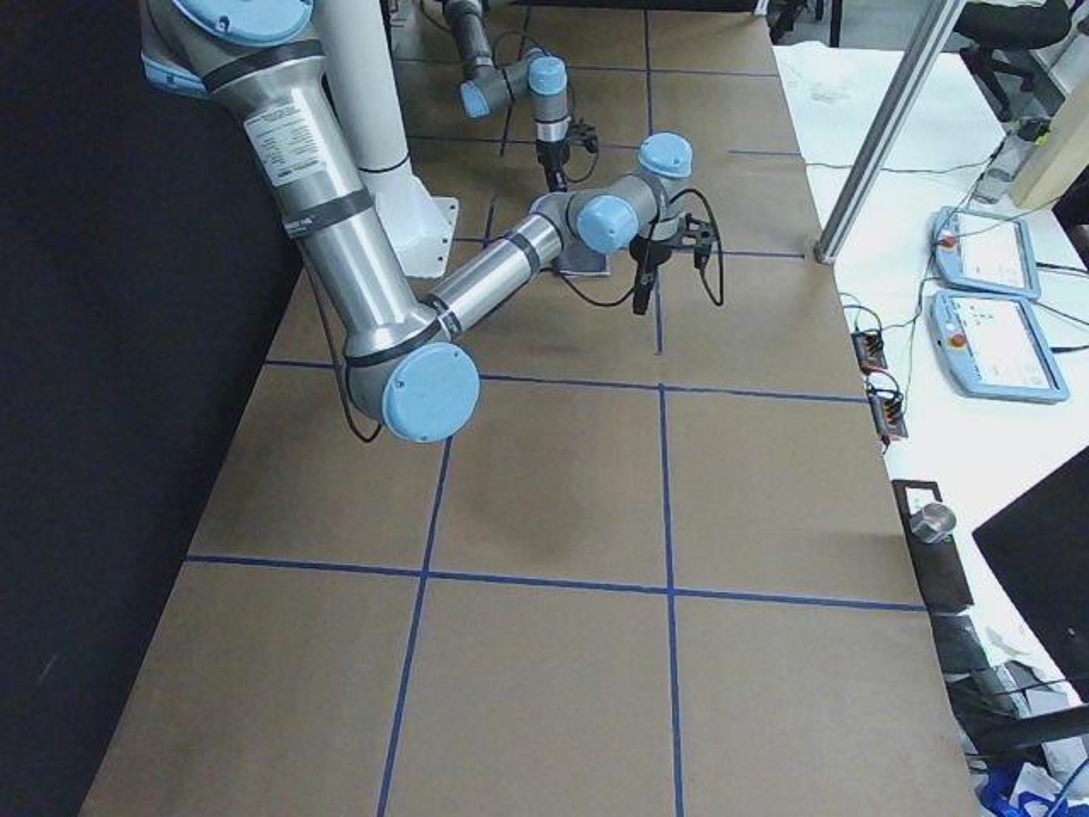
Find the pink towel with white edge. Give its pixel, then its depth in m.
(575, 257), 1.428 m
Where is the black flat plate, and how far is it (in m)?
(941, 581), 1.054 m
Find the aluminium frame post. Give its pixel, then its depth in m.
(834, 234), 1.378 m
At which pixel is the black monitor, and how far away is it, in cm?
(1040, 540), 87.8 cm
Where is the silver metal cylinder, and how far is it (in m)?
(936, 521), 1.094 m
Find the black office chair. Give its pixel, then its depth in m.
(997, 38), 3.042 m
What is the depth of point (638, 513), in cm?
108.4
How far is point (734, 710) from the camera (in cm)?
91.0
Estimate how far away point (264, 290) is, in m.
1.44
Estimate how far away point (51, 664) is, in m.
0.89
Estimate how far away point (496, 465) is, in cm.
113.6
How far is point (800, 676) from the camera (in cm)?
93.4
